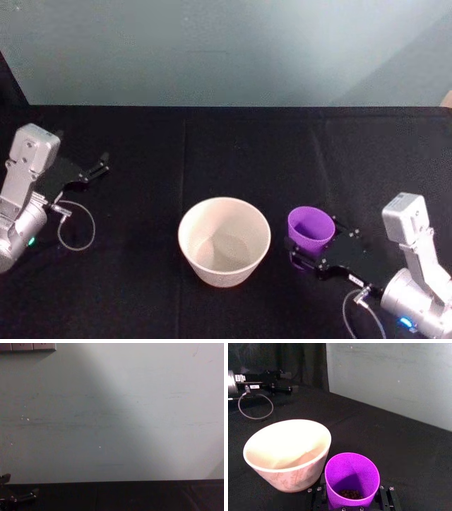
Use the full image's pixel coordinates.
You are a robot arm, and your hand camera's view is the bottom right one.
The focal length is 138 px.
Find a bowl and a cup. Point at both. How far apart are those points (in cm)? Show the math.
Bowl: at (287, 453), depth ≈ 27.9 cm
Cup: at (351, 478), depth ≈ 16.9 cm
Gap in the image plane ≈ 12.2 cm
Depth gap = 27.9 - 16.9 = 11.0 cm
Distance = √(gap in the image plane² + depth gap²) = √(12.2² + 11.0²) = 16.4 cm
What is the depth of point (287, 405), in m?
0.52
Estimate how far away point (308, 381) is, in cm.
94.5
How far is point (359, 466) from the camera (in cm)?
16.1
